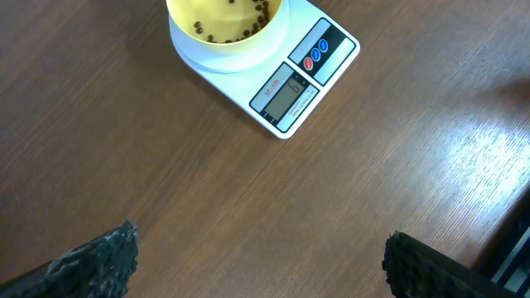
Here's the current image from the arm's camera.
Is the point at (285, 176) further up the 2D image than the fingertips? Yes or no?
Yes.

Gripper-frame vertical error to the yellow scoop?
Nudge it 0.073 m up.

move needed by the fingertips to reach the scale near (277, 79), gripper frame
0.014 m right, 0.007 m up and 0.250 m forward in the hand's frame.

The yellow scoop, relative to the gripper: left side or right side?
My answer: left.

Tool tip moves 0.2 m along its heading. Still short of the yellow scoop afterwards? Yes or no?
Yes.

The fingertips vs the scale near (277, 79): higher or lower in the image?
The fingertips are lower in the image.

